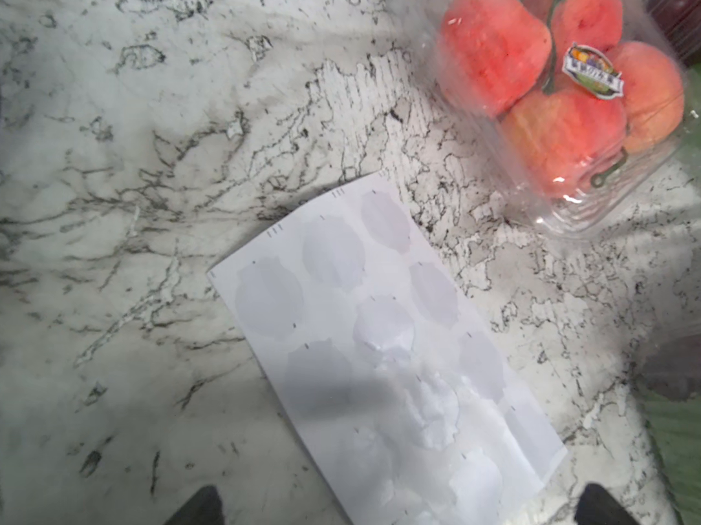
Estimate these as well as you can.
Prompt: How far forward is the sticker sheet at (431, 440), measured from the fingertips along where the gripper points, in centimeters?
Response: around 3.9 cm

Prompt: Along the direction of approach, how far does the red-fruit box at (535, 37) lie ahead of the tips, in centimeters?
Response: around 10.0 cm

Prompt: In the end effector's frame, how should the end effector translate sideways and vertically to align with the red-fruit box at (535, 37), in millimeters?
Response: 48 mm to the right / 85 mm up

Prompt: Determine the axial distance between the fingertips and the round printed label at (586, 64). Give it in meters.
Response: around 0.098 m

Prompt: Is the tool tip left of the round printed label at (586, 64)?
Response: yep

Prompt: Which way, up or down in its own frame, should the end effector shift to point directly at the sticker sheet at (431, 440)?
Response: down

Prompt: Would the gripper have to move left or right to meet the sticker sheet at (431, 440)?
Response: right

